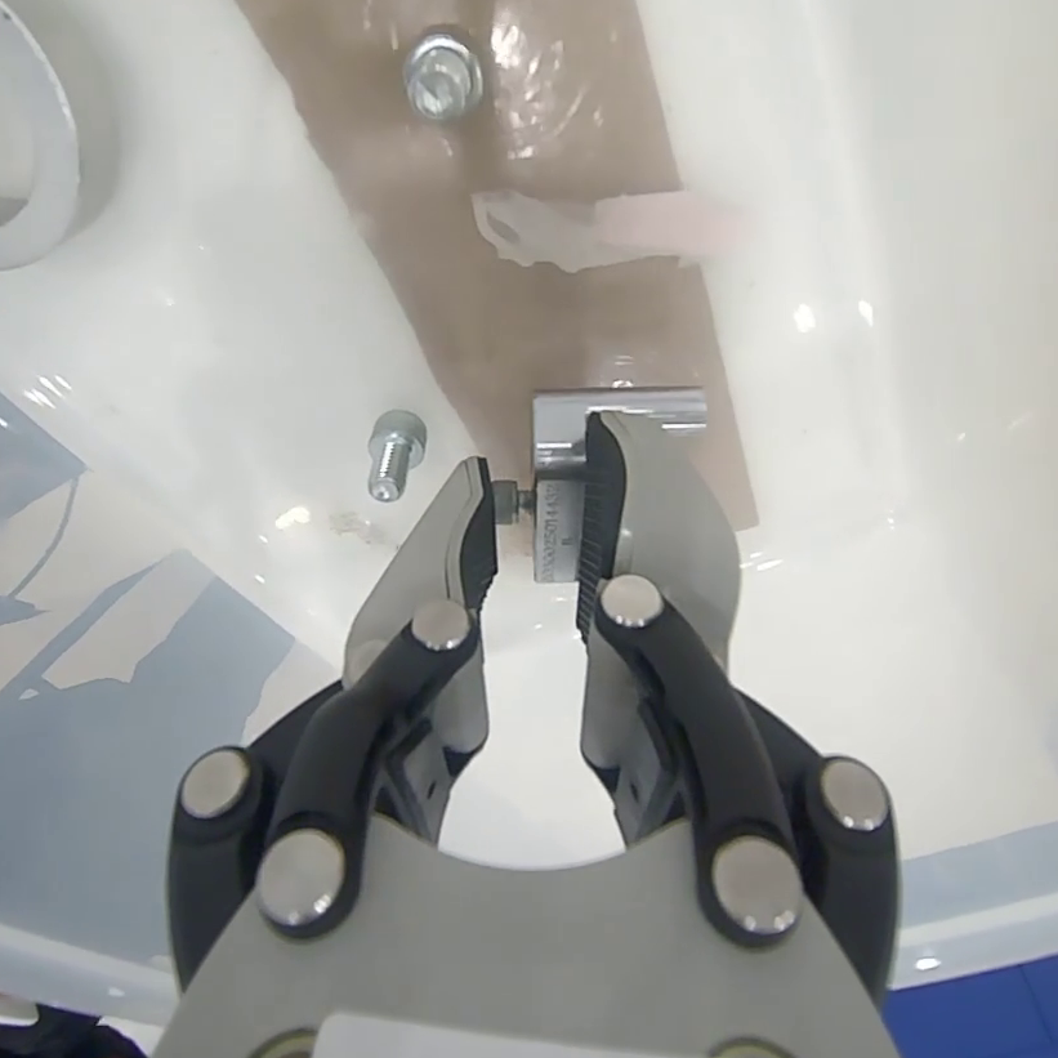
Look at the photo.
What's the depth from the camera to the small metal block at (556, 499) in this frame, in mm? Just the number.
129
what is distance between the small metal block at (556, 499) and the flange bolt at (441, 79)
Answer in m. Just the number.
0.079
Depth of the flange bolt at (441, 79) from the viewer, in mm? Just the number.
97
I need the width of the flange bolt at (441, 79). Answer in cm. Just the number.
1.3
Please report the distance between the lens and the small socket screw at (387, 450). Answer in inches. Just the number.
5.4
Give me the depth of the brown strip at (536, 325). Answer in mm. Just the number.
131
